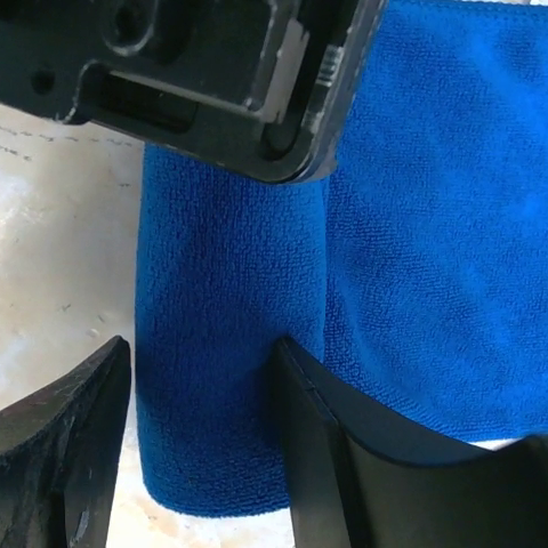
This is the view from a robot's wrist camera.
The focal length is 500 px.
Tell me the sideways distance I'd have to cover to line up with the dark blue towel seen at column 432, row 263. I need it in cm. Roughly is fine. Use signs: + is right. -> +8
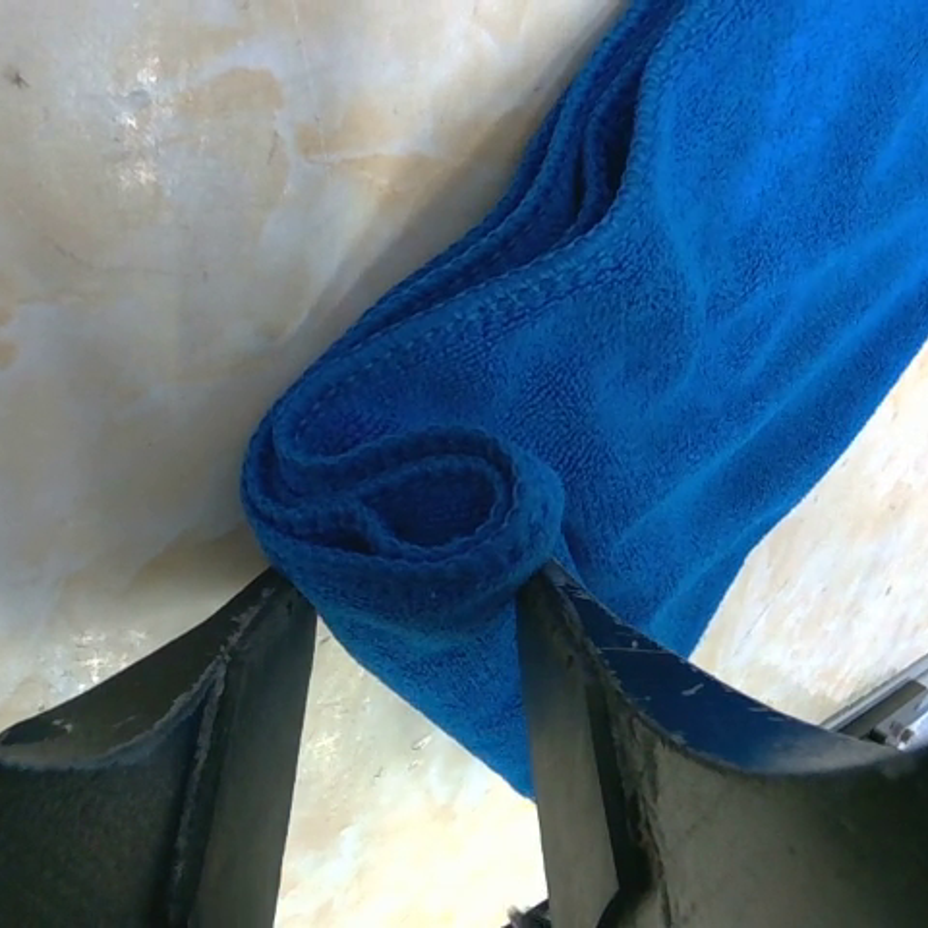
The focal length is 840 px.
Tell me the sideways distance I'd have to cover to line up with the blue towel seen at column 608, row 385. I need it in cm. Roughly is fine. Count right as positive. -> +4
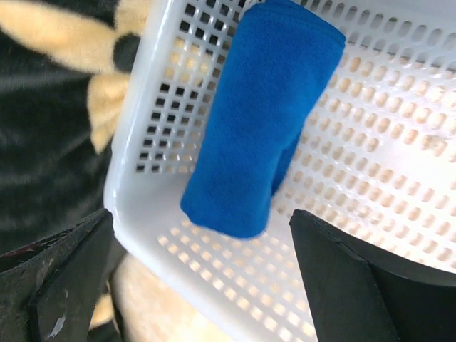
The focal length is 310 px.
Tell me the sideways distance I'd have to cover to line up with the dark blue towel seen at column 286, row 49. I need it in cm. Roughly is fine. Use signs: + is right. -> +5
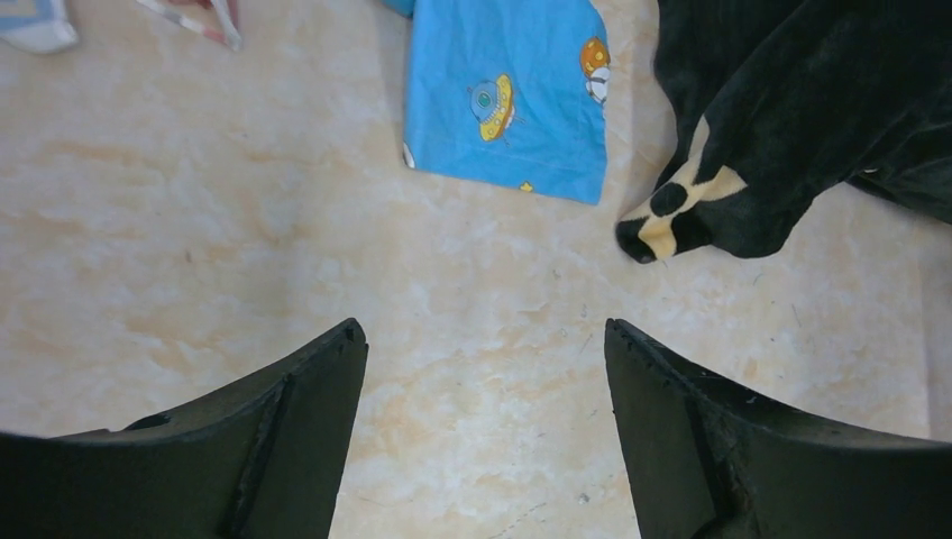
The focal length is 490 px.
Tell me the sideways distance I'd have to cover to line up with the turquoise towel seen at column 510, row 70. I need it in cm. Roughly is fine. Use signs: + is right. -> +2
